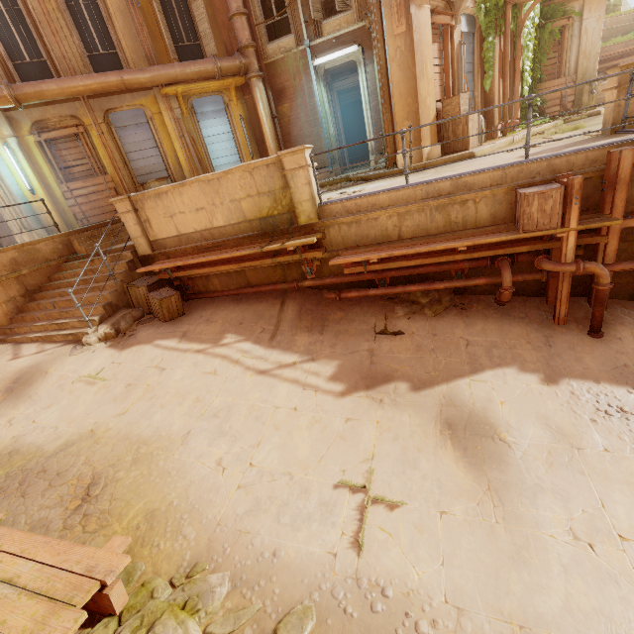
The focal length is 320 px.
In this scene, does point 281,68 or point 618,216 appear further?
point 281,68

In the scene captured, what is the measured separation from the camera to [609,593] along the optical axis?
9.40 ft

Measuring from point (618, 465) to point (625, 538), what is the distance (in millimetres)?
937

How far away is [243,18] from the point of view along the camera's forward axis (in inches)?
437

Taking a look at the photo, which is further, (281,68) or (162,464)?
(281,68)

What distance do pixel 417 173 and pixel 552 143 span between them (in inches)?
120

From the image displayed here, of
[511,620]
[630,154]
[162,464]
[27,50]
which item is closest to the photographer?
[511,620]

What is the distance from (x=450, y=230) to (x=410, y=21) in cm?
599

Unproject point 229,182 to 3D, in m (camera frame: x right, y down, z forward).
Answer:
(-1.97, -3.02, 7.12)

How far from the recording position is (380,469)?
13.6ft

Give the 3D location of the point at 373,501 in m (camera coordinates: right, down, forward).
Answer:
(0.68, 2.21, 3.79)

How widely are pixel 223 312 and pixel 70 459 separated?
4023 millimetres

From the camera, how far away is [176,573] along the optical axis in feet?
10.7

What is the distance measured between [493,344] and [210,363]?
5402mm

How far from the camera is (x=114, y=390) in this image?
19.6ft

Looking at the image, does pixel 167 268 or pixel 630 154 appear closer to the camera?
pixel 630 154

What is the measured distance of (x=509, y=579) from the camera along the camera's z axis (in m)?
3.01

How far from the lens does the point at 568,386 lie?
16.0 feet

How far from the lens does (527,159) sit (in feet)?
18.1

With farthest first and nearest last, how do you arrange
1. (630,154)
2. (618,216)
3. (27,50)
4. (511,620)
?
(27,50), (618,216), (630,154), (511,620)

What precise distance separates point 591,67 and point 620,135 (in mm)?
13697

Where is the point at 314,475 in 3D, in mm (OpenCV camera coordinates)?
(-33, 2090, 4168)

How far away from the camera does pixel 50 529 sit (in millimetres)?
3723
